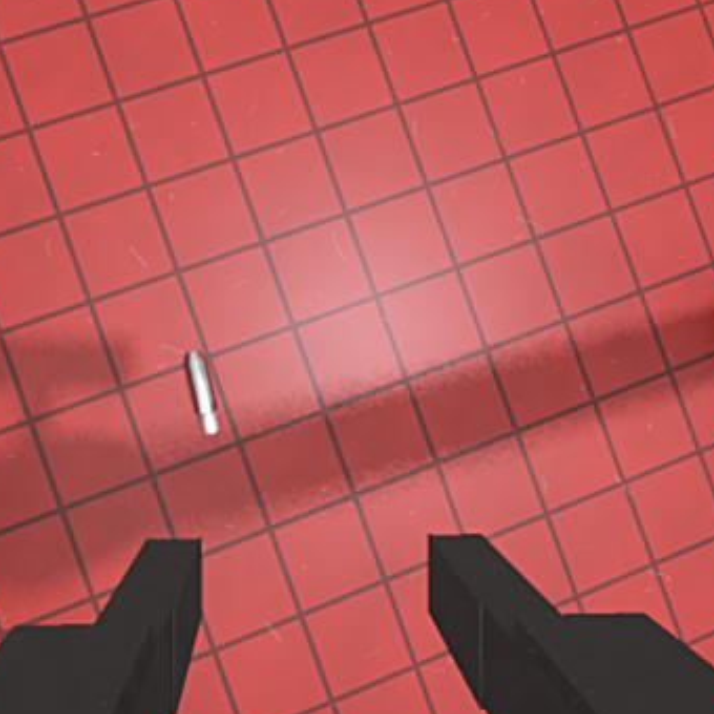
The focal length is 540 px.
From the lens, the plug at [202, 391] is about 31.7cm away.
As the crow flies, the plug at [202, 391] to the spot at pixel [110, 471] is 7.8cm.
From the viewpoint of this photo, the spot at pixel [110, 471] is 32.0cm away.
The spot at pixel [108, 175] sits 31.5cm from the camera.
